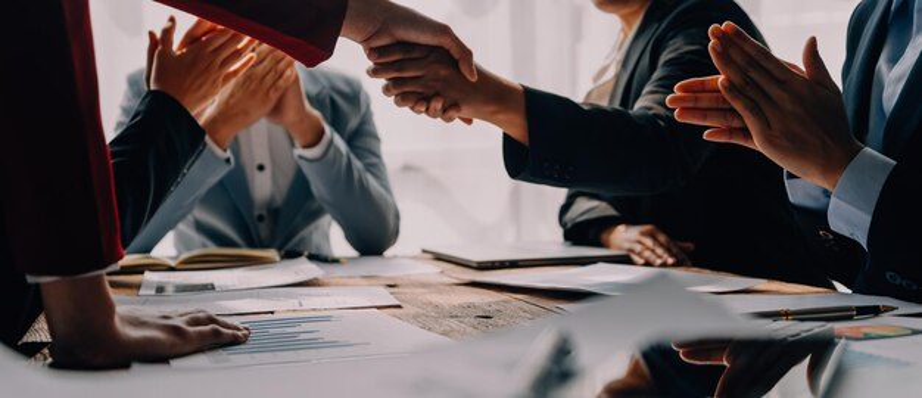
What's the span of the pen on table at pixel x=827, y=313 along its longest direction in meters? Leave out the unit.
0.13
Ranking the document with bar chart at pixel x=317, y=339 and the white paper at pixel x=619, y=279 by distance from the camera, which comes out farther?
white paper
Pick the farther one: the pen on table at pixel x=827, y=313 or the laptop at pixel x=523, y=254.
laptop
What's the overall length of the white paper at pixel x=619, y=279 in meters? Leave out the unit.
0.31
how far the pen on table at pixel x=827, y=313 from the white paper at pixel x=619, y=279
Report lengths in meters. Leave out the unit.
0.30
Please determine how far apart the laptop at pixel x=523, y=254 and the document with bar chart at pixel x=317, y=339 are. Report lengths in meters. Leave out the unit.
0.62
